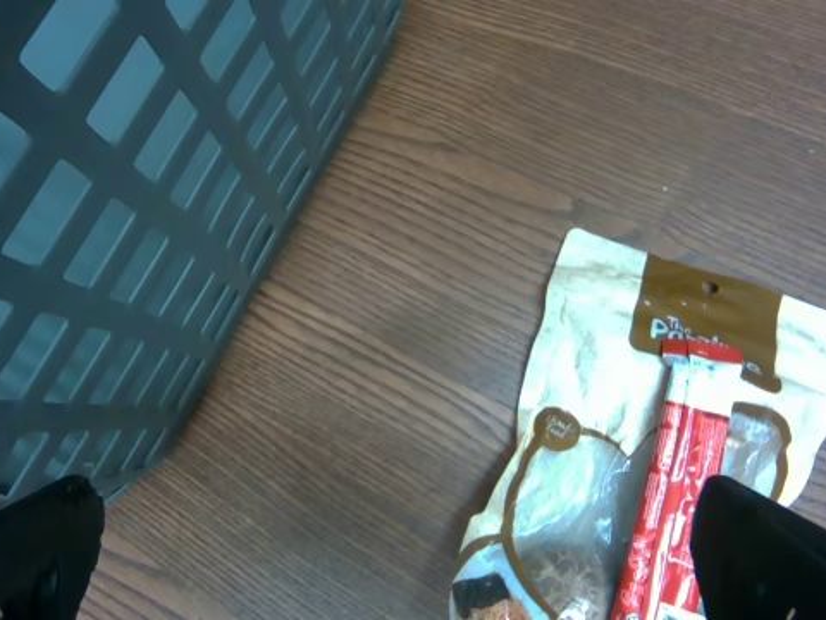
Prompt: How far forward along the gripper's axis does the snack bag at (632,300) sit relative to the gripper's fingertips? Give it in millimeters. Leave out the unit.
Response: 194

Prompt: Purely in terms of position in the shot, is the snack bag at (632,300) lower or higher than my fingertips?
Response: higher

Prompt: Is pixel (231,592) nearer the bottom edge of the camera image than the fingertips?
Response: yes

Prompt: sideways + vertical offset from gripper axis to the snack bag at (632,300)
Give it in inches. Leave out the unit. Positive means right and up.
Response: 5.0, -2.0

